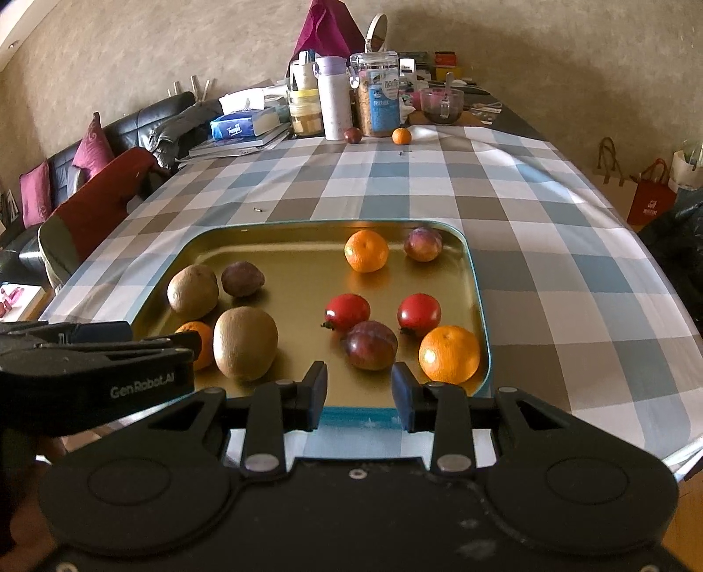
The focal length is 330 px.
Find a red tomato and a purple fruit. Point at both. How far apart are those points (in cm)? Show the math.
Red tomato: at (418, 312), depth ~ 24.8 cm
Purple fruit: at (369, 344), depth ~ 22.5 cm
Gap across the image ~ 4.3 cm
Depth gap = 24.8 - 22.5 = 2.3 cm
Straight-line distance = sqrt(gap across the image**2 + depth gap**2) = sqrt(4.3**2 + 2.3**2) = 4.9 cm
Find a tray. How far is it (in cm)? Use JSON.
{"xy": [301, 261], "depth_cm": 34.4}
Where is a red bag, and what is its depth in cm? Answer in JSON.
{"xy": [330, 30], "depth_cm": 84.8}
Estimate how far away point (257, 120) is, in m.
0.695
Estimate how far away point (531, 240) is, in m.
0.344
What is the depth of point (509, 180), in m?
0.464
